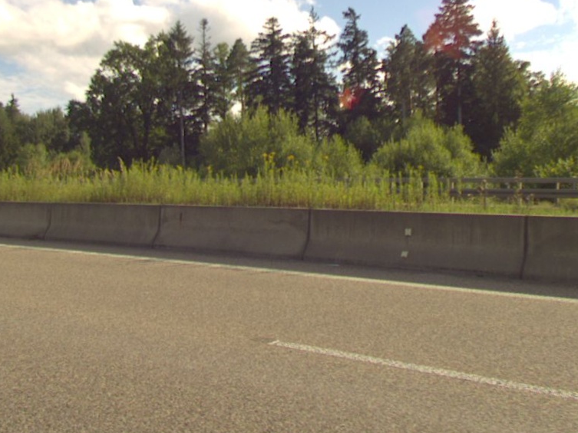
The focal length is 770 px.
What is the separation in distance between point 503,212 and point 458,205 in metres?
1.55

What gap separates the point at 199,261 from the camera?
12.6 metres

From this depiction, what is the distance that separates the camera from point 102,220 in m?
15.5

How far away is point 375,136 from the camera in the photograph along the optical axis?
78055 millimetres

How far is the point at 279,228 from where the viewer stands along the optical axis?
12799 mm

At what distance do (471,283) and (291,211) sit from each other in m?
3.47

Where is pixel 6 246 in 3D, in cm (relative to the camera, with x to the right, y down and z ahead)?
(-593, 62, 1571)

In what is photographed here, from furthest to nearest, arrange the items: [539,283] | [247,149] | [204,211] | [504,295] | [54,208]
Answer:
1. [247,149]
2. [54,208]
3. [204,211]
4. [539,283]
5. [504,295]

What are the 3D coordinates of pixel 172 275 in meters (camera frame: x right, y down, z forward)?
(-1.69, 0.82, 11.01)

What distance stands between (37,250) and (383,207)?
6.92m

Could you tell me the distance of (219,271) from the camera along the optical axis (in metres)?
11.3

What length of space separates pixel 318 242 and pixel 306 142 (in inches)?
1218

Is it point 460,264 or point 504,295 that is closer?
point 504,295

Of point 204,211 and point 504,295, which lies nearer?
point 504,295

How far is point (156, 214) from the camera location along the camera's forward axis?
14602mm

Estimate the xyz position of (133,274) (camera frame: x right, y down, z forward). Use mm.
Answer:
(-2283, 824, 11127)

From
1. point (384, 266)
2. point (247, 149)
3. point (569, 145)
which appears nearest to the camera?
point (384, 266)

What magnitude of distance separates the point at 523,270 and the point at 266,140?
3341cm

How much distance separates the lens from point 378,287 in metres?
9.89

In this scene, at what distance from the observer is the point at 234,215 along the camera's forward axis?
527 inches

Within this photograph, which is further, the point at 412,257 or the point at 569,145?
the point at 569,145

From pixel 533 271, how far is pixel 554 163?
30.8m

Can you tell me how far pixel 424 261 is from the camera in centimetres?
1110
